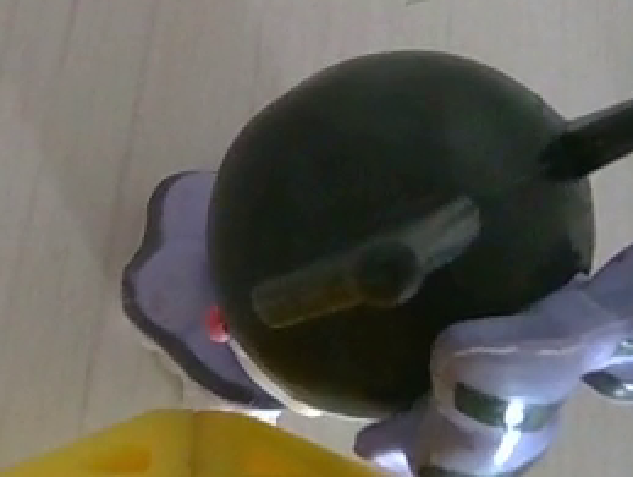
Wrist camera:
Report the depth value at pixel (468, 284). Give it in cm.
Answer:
7.3
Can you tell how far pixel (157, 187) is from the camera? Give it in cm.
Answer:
11.2
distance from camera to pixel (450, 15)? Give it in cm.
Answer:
14.5
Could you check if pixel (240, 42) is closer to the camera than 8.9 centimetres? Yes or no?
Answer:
No.
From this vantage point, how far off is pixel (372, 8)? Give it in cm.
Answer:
13.6
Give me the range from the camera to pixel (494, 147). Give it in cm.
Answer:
7.5
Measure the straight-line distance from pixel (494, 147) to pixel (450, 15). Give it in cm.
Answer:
7.5
